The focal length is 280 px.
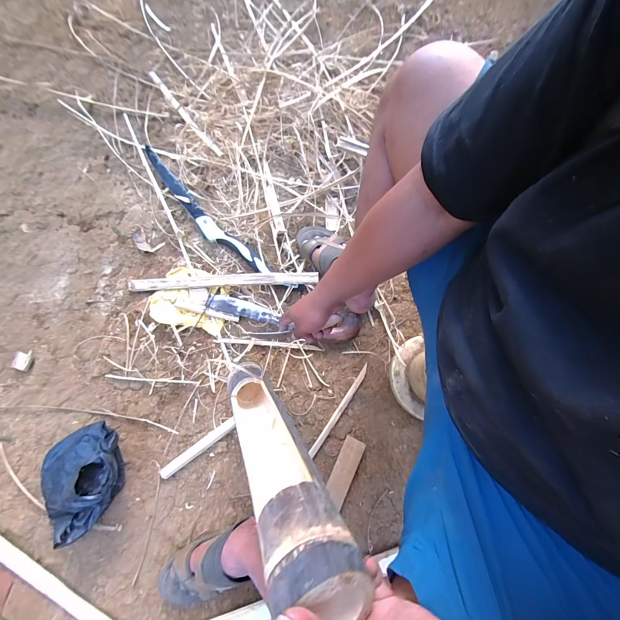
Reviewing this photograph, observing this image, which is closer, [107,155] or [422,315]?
[422,315]

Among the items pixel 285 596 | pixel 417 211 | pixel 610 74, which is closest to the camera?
pixel 610 74

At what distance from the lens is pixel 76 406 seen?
0.666 metres

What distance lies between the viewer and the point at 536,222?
0.182m

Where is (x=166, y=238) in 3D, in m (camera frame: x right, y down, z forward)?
(-0.394, -0.195, 0.777)

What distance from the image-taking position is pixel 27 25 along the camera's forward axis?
0.992 metres

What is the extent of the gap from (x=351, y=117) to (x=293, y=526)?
960 millimetres

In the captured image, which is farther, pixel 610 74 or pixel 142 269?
pixel 142 269

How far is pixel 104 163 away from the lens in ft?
2.732

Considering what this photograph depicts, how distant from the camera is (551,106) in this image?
181 mm

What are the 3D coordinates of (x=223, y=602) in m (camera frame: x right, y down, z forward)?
(-0.176, 0.596, 0.577)

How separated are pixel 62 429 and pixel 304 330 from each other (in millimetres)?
632

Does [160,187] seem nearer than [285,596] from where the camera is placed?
No

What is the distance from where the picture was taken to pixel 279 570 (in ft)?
0.804

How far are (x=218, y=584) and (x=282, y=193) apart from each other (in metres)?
0.902

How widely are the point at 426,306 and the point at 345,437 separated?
0.379m

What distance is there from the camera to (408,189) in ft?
0.990

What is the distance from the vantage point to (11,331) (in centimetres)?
70.5

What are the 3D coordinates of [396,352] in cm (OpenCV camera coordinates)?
(20.3, 10.1, 66.4)

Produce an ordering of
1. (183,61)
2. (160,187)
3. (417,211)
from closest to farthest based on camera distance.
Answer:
(417,211)
(160,187)
(183,61)

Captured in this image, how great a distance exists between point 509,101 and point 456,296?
0.158 meters

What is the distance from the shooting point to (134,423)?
0.660 m

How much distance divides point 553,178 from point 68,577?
992mm
